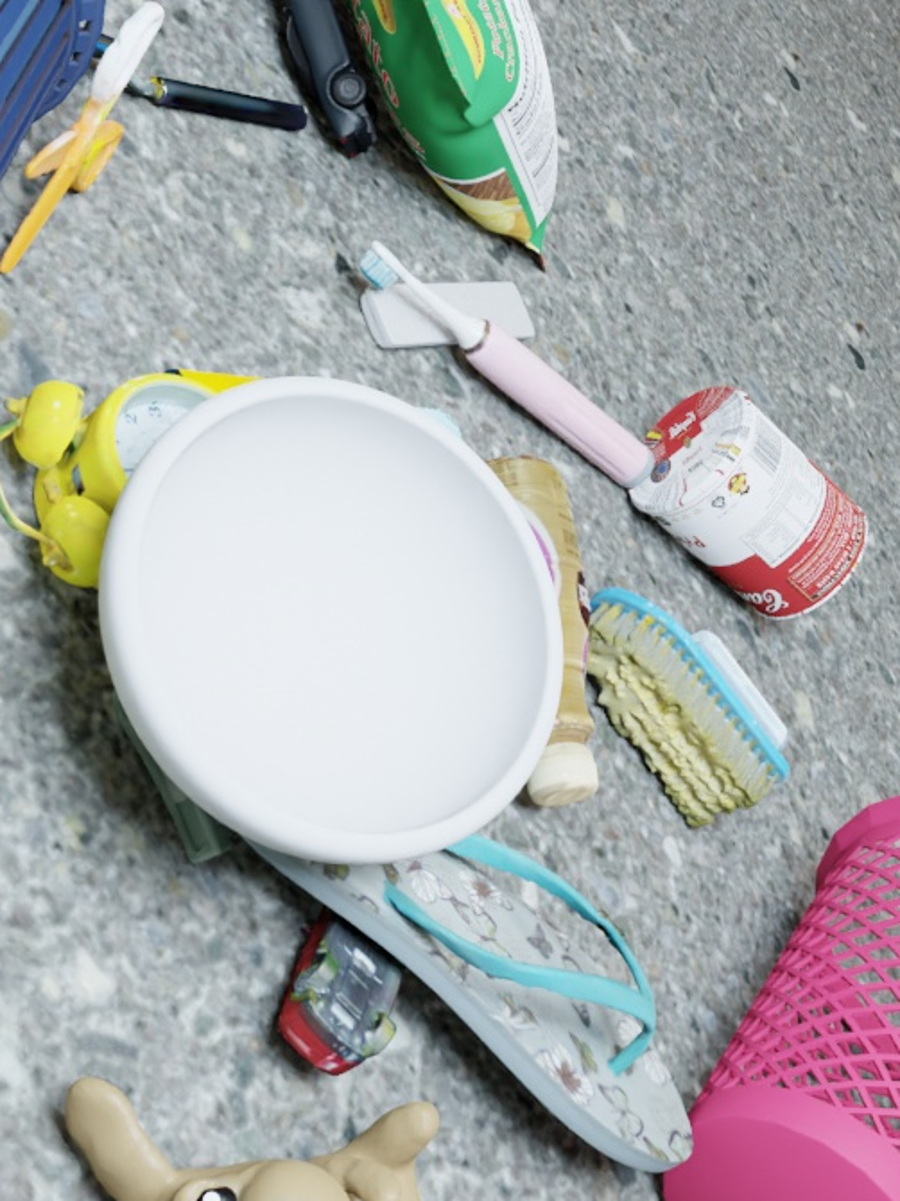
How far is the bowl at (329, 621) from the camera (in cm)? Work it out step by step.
Edges: (329, 378), (329, 863)
Actual size parallel to the image plane ≈ 17.5 cm
Apparent size = 863 - 378 = 485 px
Focal length ≈ 1650 px
Depth = focal length * actual size / apparent size = 1650 * 17.5 / 485 = 59.5 cm
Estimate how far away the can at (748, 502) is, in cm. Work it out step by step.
Edges: (658, 419), (834, 593)
Actual size parallel to the image plane ≈ 14.3 cm
Apparent size = sqrt((834 - 658)^2 + (593 - 419)^2) = 247 px
Depth = focal length * actual size / apparent size = 1650 * 14.3 / 247 = 95.5 cm
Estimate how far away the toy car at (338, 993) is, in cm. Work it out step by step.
Edges: (376, 945), (301, 1057)
Actual size parallel to the image plane ≈ 5.2 cm
Apparent size = sqrt((376 - 301)^2 + (1057 - 945)^2) = 135 px
Depth = focal length * actual size / apparent size = 1650 * 5.2 / 135 = 63.6 cm
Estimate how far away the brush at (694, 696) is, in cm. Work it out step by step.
Edges: (597, 592), (758, 801)
Actual size parallel to the image plane ≈ 13.8 cm
Apparent size = sqrt((758 - 597)^2 + (801 - 592)^2) = 264 px
Depth = focal length * actual size / apparent size = 1650 * 13.8 / 264 = 86.2 cm
